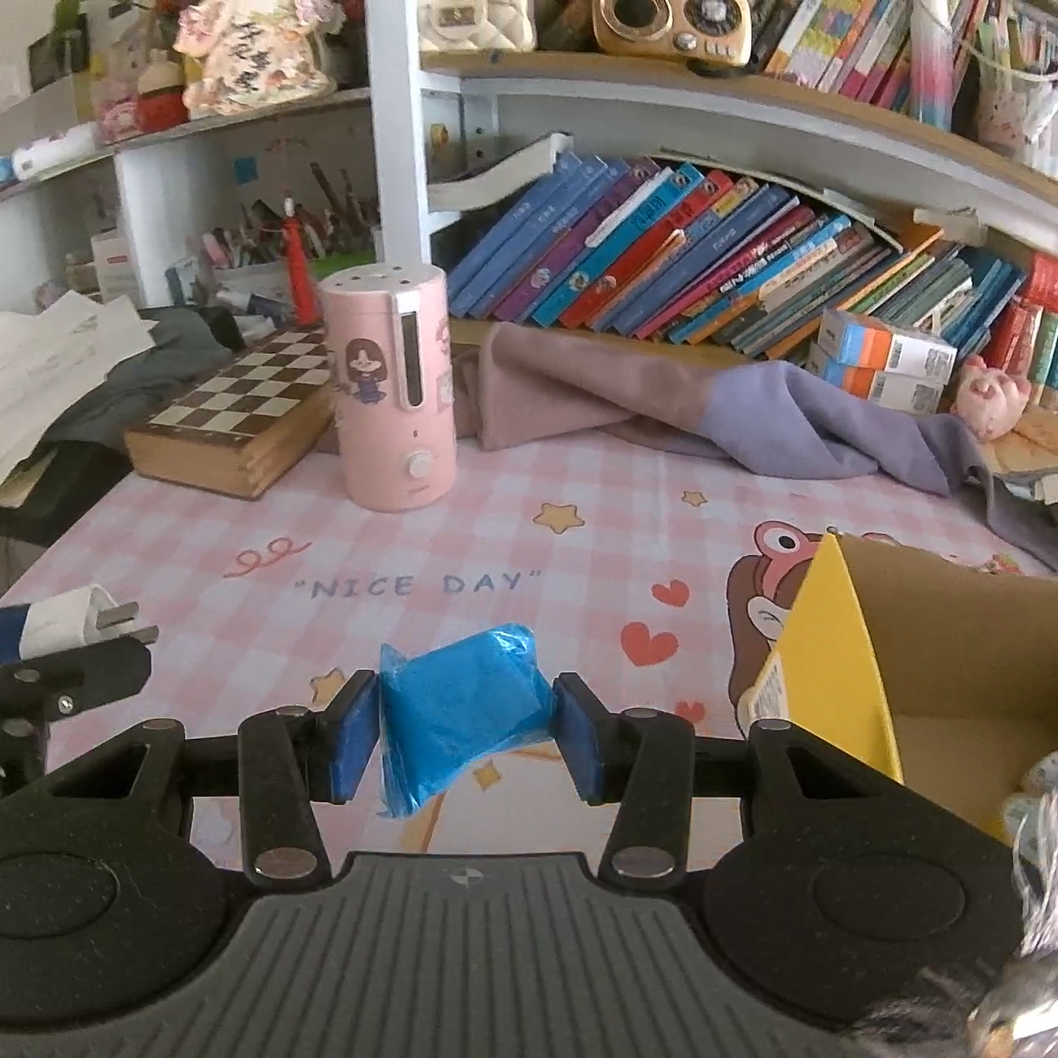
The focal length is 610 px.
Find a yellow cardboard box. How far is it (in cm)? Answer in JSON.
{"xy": [834, 652], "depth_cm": 20.2}
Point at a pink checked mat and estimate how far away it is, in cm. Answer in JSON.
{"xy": [484, 538], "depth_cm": 41.7}
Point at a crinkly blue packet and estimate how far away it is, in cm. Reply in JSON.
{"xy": [460, 717], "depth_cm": 12.7}
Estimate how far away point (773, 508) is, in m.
0.436
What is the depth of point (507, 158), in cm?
48.7
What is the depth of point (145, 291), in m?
0.707
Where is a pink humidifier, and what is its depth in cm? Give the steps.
Position in the image: (395, 391)
Edges: (338, 393), (453, 381)
Size in the image = √((453 - 338)² + (393 - 381)²) = 116 px
Actual size ≈ 7.8 cm
Distance = focal length × actual size / size in the image = 610 × 7.8 / 116 = 41.0 cm
